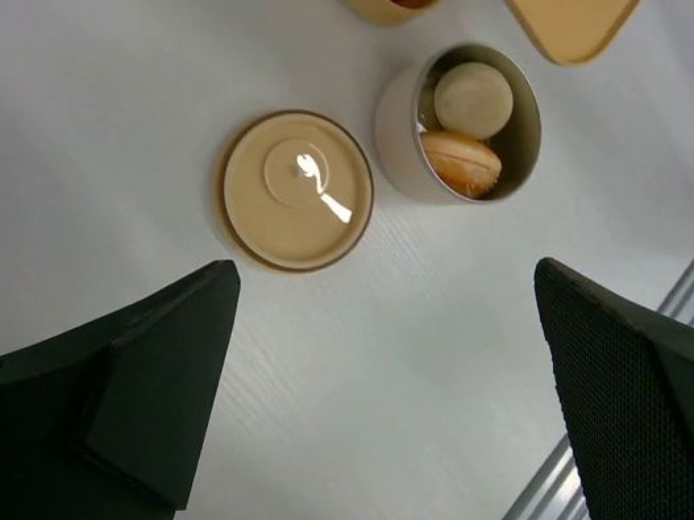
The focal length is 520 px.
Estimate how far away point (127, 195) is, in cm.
31.3
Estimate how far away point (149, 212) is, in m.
0.319
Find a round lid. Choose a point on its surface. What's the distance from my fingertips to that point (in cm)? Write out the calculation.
Where the fingertips would meet: pixel (381, 272), depth ~ 14.9 cm
Round lid: pixel (296, 188), depth ~ 35.4 cm
Forward = object depth - fingertip depth = 35.4 - 14.9 = 20.5 cm
Right of the fingertips ~ -5.7 cm
Down from the fingertips ~ -3.1 cm
Distance = sqrt(forward**2 + right**2 + down**2) = sqrt(20.5**2 + (-5.7)**2 + (-3.1)**2) = 21.5 cm
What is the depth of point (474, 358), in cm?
43.1
